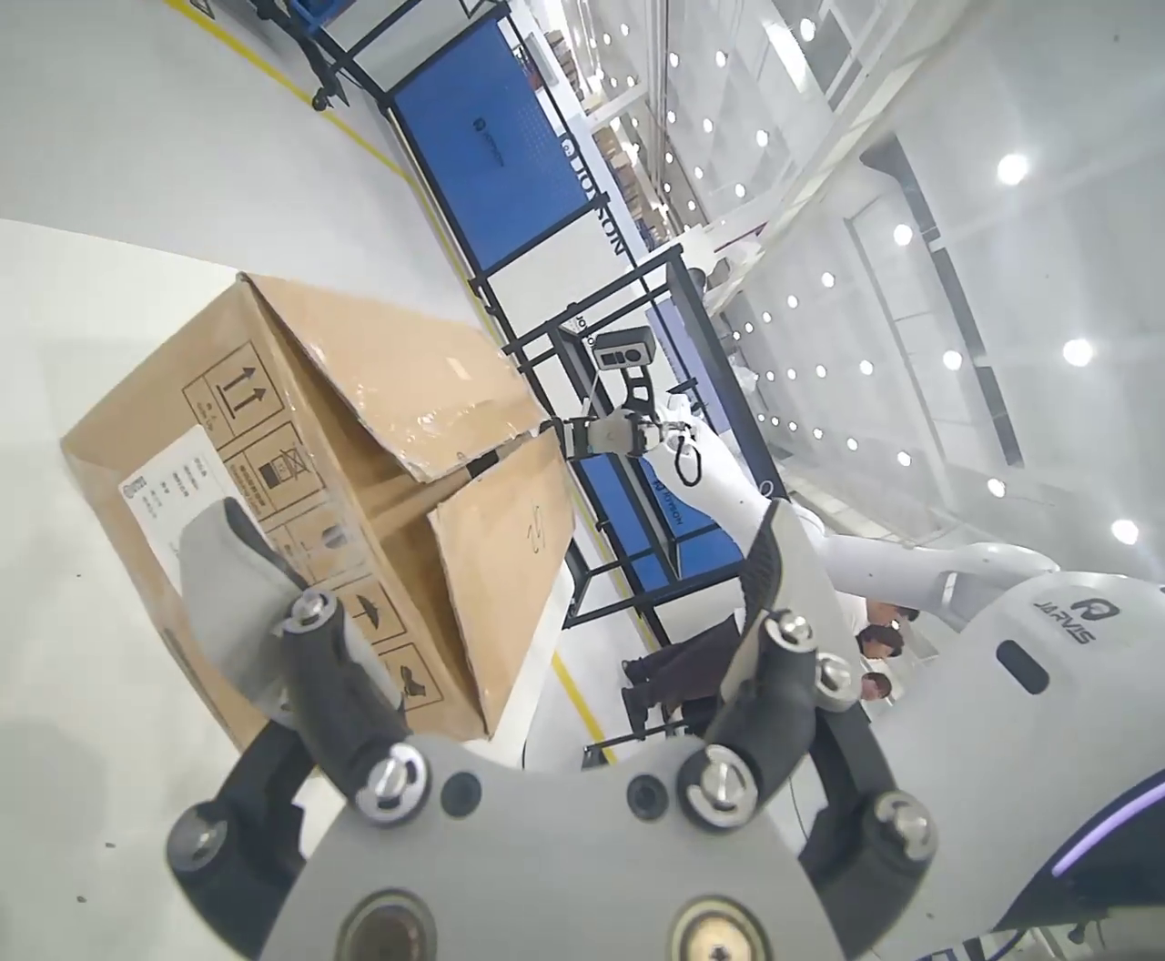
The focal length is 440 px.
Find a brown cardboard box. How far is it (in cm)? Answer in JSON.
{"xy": [346, 419], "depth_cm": 20.1}
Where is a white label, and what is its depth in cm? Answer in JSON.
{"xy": [184, 479], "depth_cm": 20.1}
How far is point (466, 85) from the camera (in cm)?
282.8
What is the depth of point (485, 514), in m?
0.243
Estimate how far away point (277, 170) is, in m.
1.598
